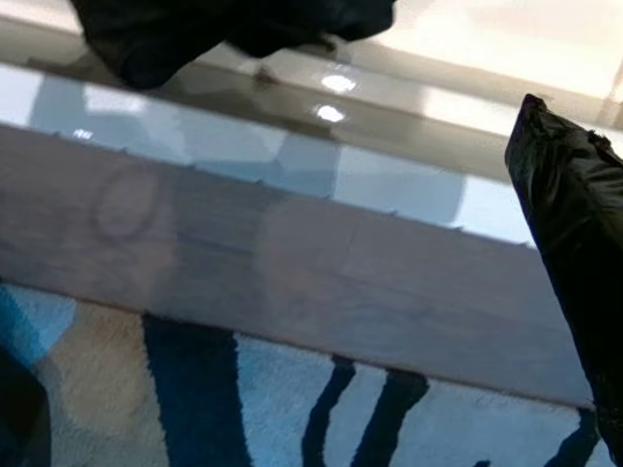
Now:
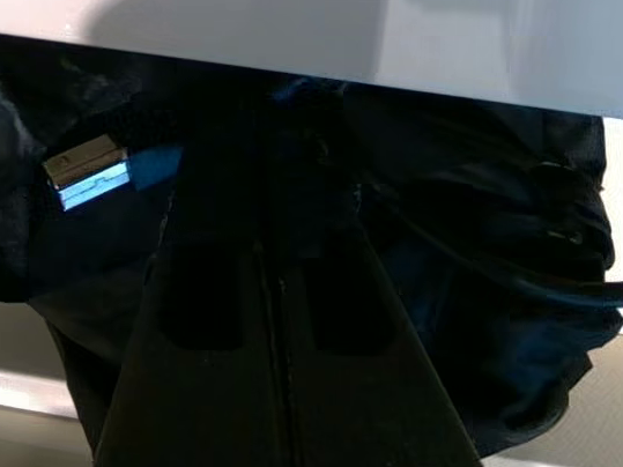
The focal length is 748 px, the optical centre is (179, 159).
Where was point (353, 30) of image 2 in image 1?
out of view
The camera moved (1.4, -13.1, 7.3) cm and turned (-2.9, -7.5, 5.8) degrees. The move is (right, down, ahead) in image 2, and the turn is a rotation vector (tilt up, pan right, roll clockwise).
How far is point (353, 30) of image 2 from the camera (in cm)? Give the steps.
Match in image 1: out of view, so can't triangulate
Estimated depth: about 8.8 cm
